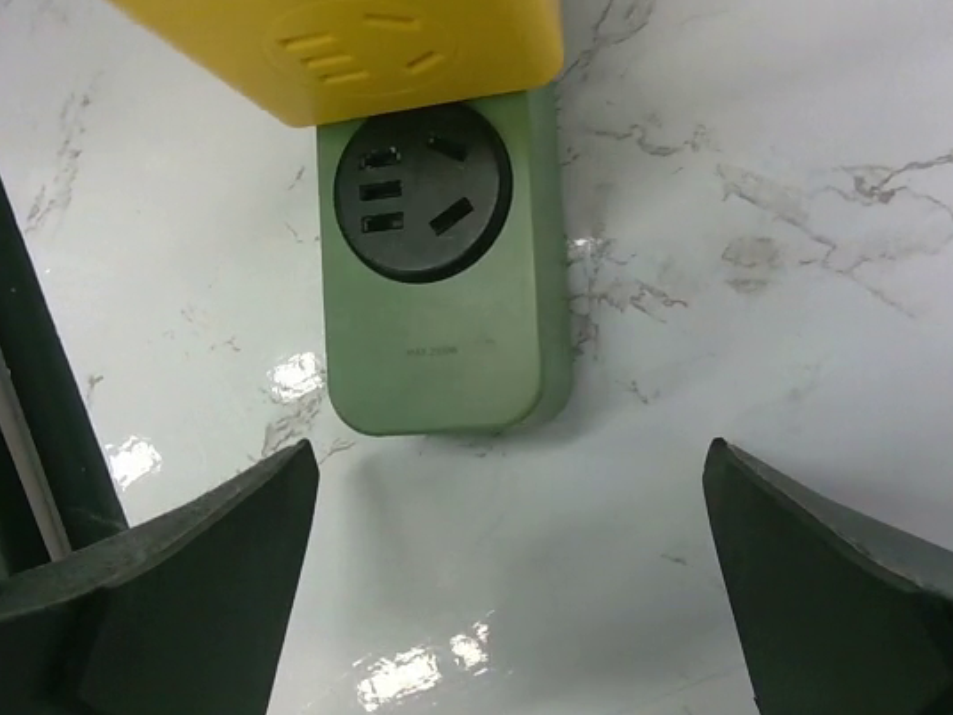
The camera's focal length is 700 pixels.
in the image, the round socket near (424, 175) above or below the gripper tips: above
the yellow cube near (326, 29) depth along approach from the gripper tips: 0.02 m
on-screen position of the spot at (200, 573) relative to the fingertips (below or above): below
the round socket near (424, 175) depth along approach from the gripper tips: 0.03 m
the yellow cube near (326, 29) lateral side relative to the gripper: left
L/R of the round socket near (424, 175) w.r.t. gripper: left
